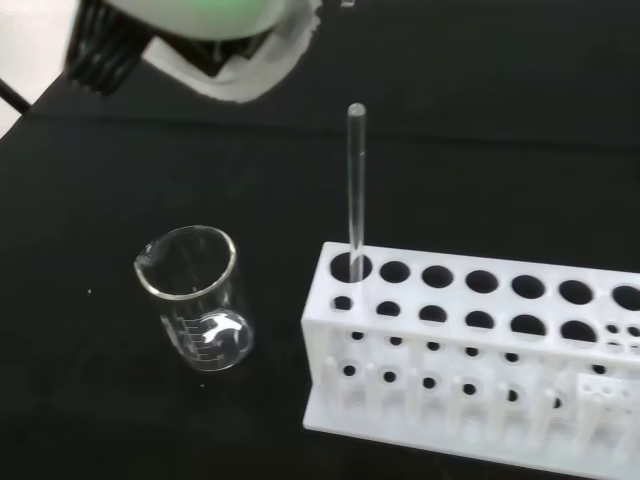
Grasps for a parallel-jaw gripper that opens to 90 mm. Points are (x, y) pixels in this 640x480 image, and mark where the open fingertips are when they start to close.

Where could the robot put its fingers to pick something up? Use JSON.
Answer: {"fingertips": [[135, 310], [255, 265]]}

